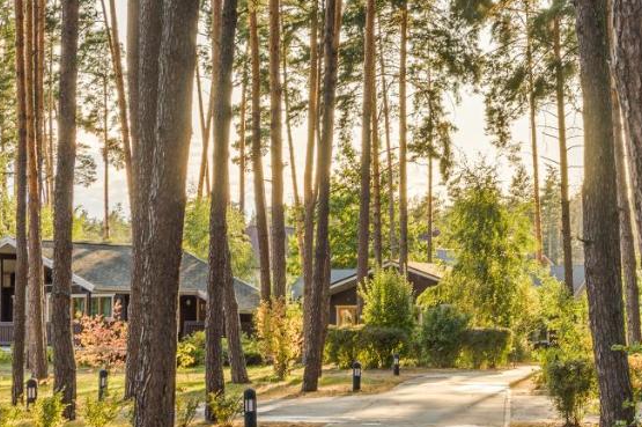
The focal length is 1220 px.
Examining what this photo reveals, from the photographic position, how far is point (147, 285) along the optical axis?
14.2 meters

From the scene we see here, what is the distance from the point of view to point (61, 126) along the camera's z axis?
2350 centimetres

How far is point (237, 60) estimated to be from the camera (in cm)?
3710

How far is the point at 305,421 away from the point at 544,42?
16.6 m

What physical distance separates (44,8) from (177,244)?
20.1 meters

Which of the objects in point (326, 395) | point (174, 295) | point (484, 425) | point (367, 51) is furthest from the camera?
point (367, 51)

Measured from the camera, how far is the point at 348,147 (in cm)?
5562

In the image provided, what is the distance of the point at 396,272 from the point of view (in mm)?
43825

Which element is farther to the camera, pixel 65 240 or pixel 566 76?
pixel 566 76

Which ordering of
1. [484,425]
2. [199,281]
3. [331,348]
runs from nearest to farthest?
1. [484,425]
2. [331,348]
3. [199,281]

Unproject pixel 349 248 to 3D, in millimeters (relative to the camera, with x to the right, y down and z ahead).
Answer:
(1742, 2074, 72452)

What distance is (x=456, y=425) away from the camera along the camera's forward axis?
857 inches

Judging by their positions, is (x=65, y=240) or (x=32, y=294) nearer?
(x=65, y=240)

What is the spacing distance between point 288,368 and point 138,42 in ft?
58.5

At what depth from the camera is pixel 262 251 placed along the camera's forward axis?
37775mm

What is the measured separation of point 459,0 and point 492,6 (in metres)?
2.54

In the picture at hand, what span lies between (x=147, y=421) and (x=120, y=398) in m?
13.0

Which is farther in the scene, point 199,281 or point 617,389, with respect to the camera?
point 199,281

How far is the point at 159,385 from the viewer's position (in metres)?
14.3

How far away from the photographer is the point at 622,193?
35.3 meters

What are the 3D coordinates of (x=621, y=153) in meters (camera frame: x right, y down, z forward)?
(7.84, -1.57, 31.29)

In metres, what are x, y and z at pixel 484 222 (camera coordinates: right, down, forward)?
(6.61, 0.38, 48.93)

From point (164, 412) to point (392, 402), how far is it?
13.7m
